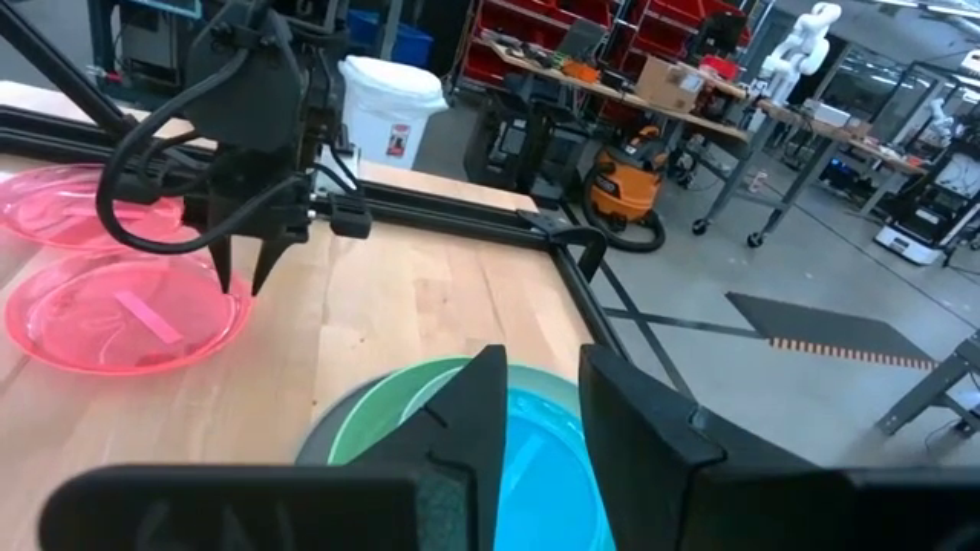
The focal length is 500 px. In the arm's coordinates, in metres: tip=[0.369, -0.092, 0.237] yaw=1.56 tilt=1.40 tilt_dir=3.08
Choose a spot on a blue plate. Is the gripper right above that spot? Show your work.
Blue plate: pixel (527, 469)
Spot straight below the gripper: below the picture
Gap right in the picture ≈ 0.085 m
Gap up in the picture ≈ 0.156 m
Picture right, in the arm's axes = (cos(yaw), sin(yaw)) = (cos(1.56), sin(1.56)) = (0.011, 1.000)
Picture up, in the arm's axes = (-sin(yaw), cos(yaw)) = (-1.000, 0.011)
Move = gap right × picture right + gap up × picture up = 0.085 × (0.011, 1.000) + 0.156 × (-1.000, 0.011) = (-0.155, 0.087) m
Target = tip + move = (0.369, -0.092) + (-0.155, 0.087) = (0.214, -0.005) m
Length of the move = √((-0.155)² + 0.087²) = 0.178 m
Lined up (within 0.02 m)? 0.178 ≥ 0.02, so no
